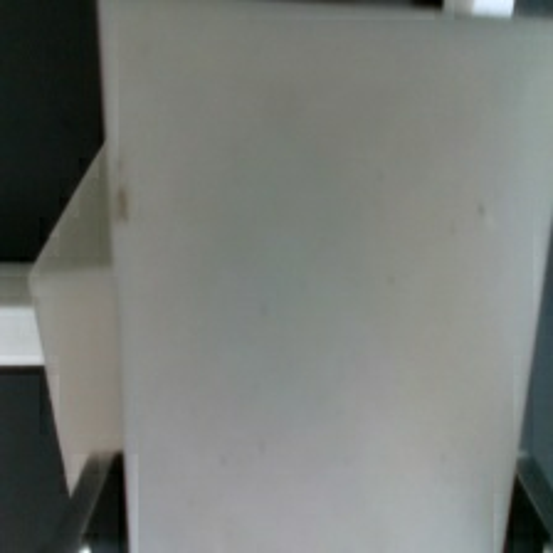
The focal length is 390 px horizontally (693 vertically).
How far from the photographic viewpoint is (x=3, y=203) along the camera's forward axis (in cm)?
21.5

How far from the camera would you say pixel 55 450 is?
0.828ft

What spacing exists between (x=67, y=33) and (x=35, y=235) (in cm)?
6.8

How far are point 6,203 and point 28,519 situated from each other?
0.414 ft

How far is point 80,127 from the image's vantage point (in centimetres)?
20.9

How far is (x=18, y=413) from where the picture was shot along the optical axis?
0.243m

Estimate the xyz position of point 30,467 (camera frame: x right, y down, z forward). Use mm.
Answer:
(-162, 71, 253)

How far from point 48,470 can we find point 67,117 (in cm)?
13.4

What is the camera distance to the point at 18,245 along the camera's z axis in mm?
221

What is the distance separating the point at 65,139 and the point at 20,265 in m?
0.050

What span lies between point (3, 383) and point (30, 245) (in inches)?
2.19

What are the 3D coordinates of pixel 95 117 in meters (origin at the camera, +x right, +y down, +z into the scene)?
(-0.099, -0.046, 0.209)

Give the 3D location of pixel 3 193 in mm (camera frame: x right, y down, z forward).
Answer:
(-151, -24, 214)

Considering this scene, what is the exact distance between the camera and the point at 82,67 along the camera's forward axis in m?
0.202

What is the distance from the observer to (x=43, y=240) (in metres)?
0.222

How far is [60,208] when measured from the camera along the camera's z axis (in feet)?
0.715

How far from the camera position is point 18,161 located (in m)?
0.210
